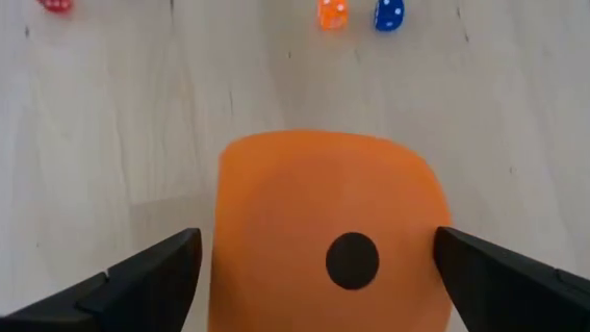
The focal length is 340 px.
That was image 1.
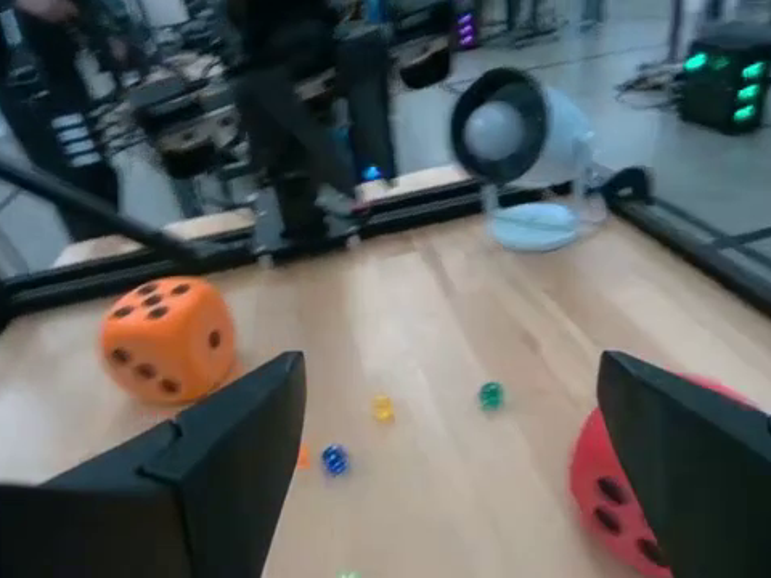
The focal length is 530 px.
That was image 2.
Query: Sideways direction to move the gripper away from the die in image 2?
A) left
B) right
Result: B)
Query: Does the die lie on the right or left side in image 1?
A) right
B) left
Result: A)
